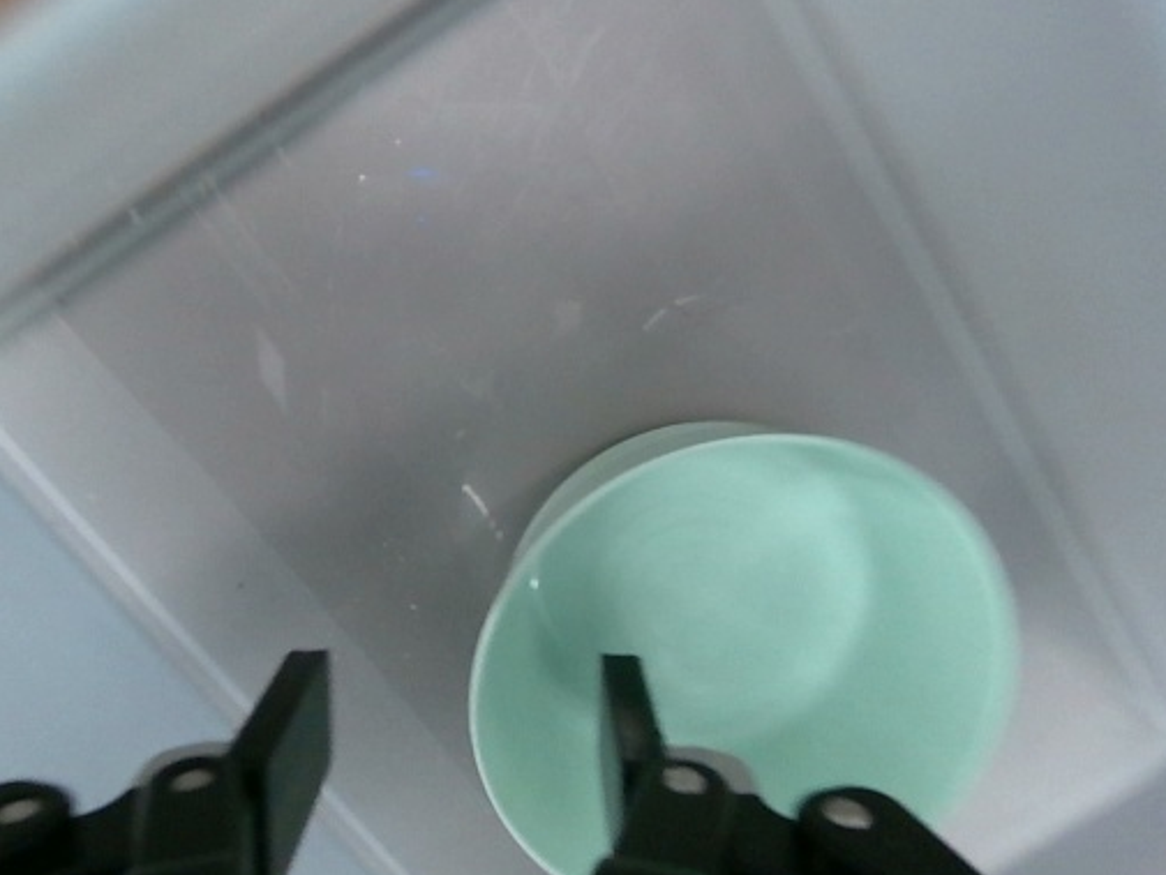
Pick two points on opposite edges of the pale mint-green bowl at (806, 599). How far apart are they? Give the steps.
Actual span ≈ 12.3 cm
Edge pixels: (471, 687), (1006, 583)
Span in pixels = √((1006 − 471)² + (687 − 583)²) = 545 px
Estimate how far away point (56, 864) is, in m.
0.104
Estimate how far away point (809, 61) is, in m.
0.207
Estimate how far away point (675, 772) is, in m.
0.115
